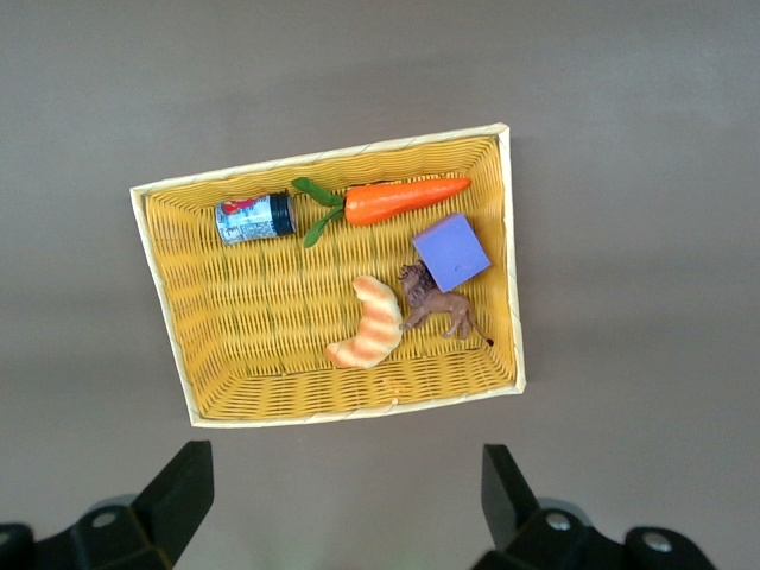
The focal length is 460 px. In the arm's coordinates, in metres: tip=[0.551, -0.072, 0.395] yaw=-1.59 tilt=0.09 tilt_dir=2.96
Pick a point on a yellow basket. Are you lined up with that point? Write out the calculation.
Yellow basket: at (356, 411)
Spot straight below the gripper: (375, 269)
Offset right in the image ≈ -0.021 m
Offset up in the image ≈ -0.153 m
Image right, in the arm's axes = (cos(yaw), sin(yaw)) = (cos(-1.59), sin(-1.59)) = (-0.019, -1.000)
Image up, in the arm's axes = (-sin(yaw), cos(yaw)) = (1.000, -0.019)
Move = offset right × image right + offset up × image up = -0.021 × (-0.019, -1.000) + (-0.153) × (1.000, -0.019) = (-0.153, 0.024) m
Target = tip + move = (0.551, -0.072) + (-0.153, 0.024) = (0.398, -0.048) m
Length of the move = √((-0.153)² + 0.024²) = 0.155 m
Lined up (within 0.02 m)? 0.155 ≥ 0.02, so no
